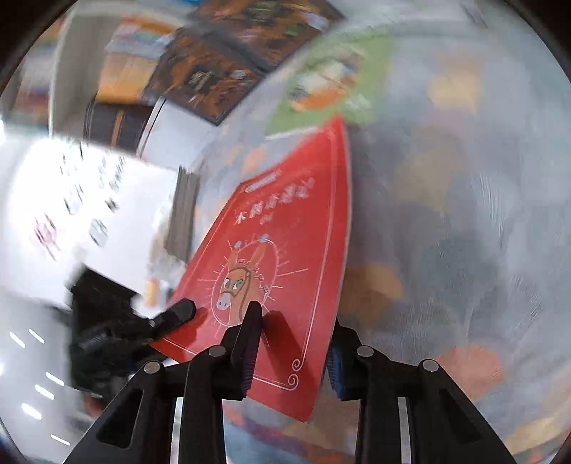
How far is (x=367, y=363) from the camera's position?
7.0cm

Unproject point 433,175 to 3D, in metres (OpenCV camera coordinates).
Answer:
(0.096, -0.052, 0.117)

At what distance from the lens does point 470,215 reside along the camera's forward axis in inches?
3.78

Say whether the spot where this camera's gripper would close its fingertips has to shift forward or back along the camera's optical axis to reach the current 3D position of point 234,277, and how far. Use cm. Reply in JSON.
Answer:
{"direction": "forward", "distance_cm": 2.7}

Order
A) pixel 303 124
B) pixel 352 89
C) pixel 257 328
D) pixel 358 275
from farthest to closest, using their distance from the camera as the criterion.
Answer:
pixel 303 124 → pixel 352 89 → pixel 358 275 → pixel 257 328

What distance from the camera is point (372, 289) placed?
13.9 cm

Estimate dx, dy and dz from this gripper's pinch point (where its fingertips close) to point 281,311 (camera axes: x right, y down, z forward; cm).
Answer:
(-0.5, -0.5, -1.1)

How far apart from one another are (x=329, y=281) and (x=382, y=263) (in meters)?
0.049

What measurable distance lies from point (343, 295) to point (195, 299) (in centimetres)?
11.9

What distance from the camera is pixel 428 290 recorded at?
0.365 feet

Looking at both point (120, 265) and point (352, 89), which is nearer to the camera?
point (352, 89)

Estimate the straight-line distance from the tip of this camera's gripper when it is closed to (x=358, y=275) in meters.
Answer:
0.056

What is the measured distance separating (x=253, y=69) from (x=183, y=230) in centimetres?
37.4

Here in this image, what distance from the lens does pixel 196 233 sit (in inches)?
15.10

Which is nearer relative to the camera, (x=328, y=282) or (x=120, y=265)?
(x=328, y=282)

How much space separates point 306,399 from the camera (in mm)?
84

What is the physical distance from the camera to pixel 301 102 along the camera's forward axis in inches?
9.18

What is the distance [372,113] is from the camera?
157mm

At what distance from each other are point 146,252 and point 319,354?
1.847 metres

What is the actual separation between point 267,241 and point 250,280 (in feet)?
0.100

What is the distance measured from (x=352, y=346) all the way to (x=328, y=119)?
0.210 meters

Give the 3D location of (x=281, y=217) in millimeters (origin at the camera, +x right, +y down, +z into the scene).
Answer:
(-5, -27, 164)

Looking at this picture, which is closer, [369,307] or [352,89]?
[369,307]

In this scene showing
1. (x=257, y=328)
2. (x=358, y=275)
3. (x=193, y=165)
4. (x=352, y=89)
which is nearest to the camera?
(x=257, y=328)

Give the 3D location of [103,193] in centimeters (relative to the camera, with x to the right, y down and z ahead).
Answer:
(-151.1, -49.3, 127.8)

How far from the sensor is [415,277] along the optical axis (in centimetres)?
11.9

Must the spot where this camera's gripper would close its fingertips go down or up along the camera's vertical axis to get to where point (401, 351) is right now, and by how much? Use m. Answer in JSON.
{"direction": "down", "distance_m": 0.024}
